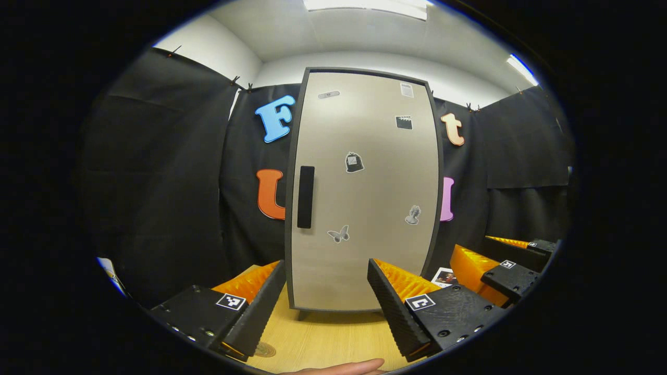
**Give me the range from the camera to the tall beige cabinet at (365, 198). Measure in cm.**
35.2 cm.

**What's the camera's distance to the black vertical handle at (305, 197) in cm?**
35.4 cm.

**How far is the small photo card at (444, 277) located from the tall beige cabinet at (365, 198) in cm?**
58.8 cm.

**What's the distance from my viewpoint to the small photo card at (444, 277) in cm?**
48.5 cm.

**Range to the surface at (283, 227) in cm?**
80.7 cm.

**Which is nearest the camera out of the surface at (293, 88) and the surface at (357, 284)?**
The surface at (357, 284).

